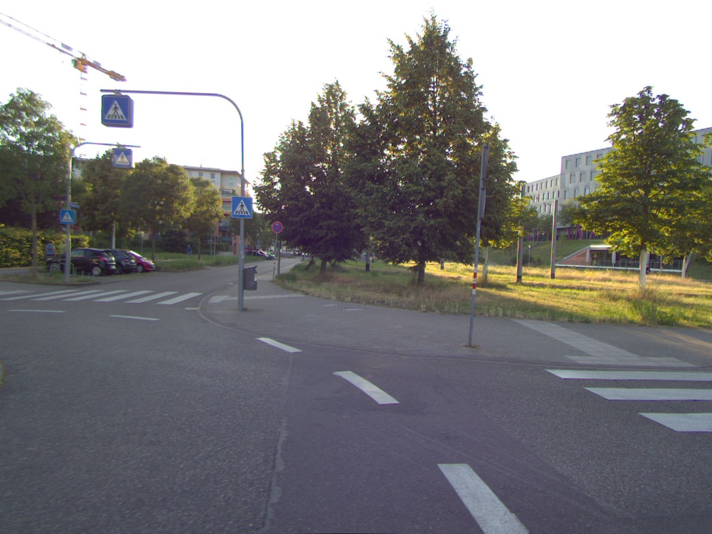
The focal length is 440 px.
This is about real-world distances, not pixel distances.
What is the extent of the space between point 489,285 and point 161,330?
1746cm

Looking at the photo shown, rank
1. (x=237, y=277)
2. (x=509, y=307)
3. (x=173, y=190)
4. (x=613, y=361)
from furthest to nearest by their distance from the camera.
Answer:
(x=173, y=190) > (x=237, y=277) > (x=509, y=307) > (x=613, y=361)

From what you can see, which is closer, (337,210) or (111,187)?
(337,210)

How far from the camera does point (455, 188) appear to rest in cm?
1498

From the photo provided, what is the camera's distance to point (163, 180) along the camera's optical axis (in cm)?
3239

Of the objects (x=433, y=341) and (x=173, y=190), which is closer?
(x=433, y=341)

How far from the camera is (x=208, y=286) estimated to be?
19114 mm

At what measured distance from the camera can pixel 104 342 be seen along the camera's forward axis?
6.95 metres

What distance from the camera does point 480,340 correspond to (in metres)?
8.28

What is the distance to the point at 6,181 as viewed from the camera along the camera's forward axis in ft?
61.6

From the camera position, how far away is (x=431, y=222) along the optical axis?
15.7 m

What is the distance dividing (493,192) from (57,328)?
13.6m

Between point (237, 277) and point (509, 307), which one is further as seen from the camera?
point (237, 277)

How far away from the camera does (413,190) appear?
15.4m

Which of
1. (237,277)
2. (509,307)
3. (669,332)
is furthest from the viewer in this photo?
(237,277)

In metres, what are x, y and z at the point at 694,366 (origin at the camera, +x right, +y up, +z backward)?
(5.27, -1.50, -6.88)

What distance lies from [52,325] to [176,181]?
2645 centimetres

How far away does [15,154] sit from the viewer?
1792 centimetres

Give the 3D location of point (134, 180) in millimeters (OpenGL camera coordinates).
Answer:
(-15915, 5971, -31326)

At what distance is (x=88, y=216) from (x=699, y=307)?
152ft

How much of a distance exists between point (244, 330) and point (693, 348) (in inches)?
331

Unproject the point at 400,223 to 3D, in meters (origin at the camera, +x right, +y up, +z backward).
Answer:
(1.59, 1.50, -15.67)

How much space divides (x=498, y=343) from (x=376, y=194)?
9127 millimetres
